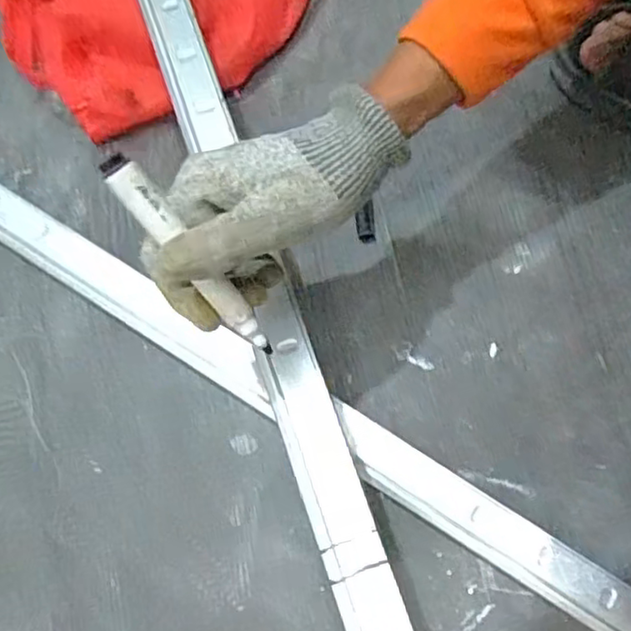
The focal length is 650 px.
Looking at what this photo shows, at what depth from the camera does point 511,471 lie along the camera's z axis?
1.529ft

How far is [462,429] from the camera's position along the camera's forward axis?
48.0 cm

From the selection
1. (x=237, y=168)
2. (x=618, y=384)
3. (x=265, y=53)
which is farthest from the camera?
(x=265, y=53)

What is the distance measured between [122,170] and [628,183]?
0.414 meters

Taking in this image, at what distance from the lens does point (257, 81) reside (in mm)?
597

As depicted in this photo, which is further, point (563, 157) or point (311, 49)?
point (311, 49)

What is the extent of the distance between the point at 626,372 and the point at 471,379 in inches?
4.85

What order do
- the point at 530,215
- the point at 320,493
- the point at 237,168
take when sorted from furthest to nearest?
the point at 530,215
the point at 320,493
the point at 237,168

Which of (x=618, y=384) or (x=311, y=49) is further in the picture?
(x=311, y=49)

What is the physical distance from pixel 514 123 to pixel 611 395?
9.68 inches

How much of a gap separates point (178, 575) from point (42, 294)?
0.816 feet

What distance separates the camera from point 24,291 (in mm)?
558

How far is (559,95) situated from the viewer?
54.3cm

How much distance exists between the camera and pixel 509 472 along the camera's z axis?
18.35 inches

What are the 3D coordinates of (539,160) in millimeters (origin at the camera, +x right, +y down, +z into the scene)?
(199, -133, 546)

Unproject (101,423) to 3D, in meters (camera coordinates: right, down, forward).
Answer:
(-0.158, 0.084, 0.519)

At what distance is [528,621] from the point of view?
43.3cm

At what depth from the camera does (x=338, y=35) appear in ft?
2.022

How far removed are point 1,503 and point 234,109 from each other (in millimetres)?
368

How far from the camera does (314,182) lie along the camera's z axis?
0.344 m

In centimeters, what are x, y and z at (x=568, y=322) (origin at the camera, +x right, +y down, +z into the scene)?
(20.9, 0.6, 50.2)

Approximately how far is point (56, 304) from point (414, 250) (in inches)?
11.51
